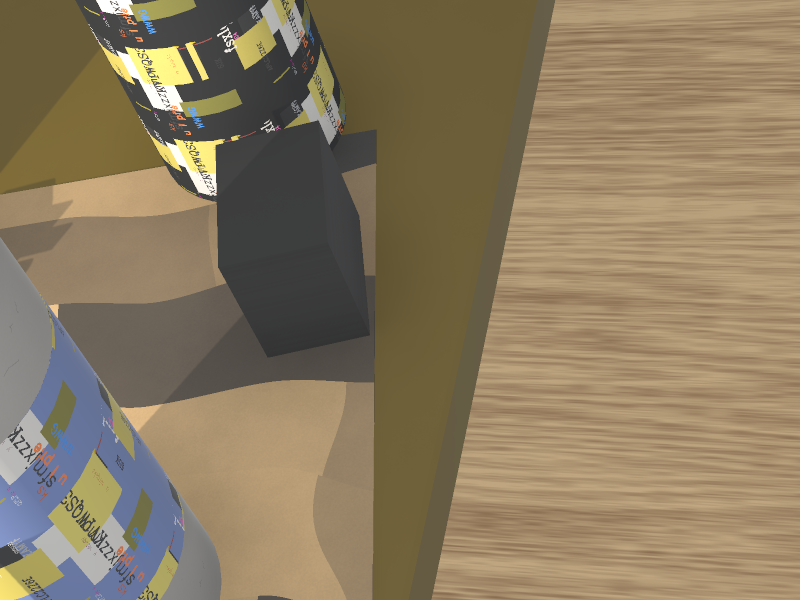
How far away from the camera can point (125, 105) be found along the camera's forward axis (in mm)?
794

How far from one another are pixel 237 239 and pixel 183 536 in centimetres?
11.7

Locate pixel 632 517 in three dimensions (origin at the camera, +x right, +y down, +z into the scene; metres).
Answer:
(0.194, 0.181, 1.418)

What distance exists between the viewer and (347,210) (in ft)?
2.27

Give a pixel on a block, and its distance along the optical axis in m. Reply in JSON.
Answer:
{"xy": [290, 240], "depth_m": 0.636}

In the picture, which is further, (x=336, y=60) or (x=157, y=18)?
(x=336, y=60)

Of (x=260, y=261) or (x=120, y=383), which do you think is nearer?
(x=260, y=261)

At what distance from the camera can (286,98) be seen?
2.285ft

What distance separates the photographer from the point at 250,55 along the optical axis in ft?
2.20

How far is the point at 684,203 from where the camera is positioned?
1599mm

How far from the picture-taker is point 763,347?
4.869ft

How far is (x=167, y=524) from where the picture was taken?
1.908 feet

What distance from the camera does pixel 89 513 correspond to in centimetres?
53.5

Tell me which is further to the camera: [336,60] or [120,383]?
[336,60]

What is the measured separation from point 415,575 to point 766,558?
813 mm

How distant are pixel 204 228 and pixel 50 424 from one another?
0.24 meters

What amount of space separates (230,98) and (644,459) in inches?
33.19

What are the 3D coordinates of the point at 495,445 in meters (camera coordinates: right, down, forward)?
(0.084, 0.128, 1.493)
